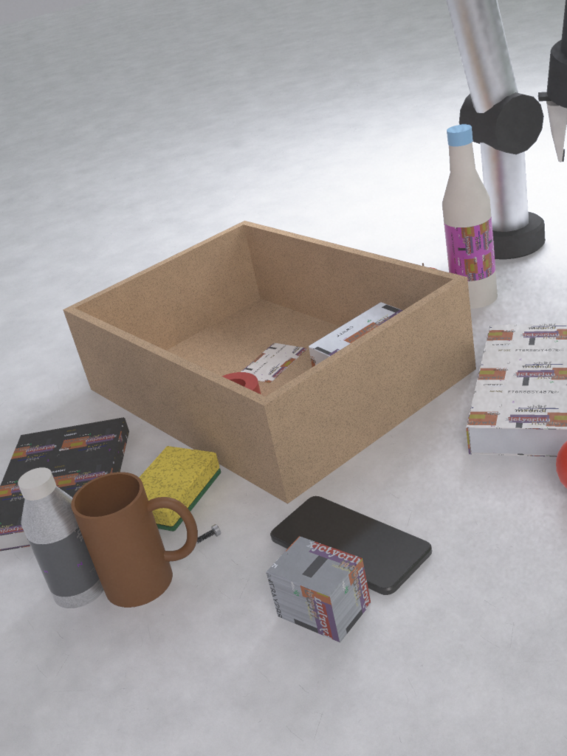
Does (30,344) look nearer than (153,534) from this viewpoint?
No

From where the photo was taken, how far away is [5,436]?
114.1 cm

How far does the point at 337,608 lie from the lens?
73.7 cm

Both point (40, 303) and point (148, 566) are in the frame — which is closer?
point (148, 566)

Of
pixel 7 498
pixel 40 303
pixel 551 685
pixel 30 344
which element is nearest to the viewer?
pixel 551 685

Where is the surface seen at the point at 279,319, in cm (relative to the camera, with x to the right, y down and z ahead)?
(-0.6, -8.2, 126.8)

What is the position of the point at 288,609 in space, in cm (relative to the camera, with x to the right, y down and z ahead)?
(0.4, 19.6, 77.2)

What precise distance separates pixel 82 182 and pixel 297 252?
98.3 centimetres

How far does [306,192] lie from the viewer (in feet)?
5.574

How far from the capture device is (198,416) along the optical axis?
983 millimetres

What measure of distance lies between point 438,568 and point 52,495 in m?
0.346

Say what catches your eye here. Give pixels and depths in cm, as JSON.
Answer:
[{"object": "bottle", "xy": [57, 540], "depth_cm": 80.8}, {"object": "card", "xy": [274, 362], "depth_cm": 116.6}]

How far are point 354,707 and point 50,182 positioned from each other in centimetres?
165.9

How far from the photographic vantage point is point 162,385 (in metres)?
1.020

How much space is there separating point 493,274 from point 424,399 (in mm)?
254

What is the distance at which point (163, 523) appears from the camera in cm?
91.5

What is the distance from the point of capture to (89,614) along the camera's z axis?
0.837 metres

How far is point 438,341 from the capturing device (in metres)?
1.006
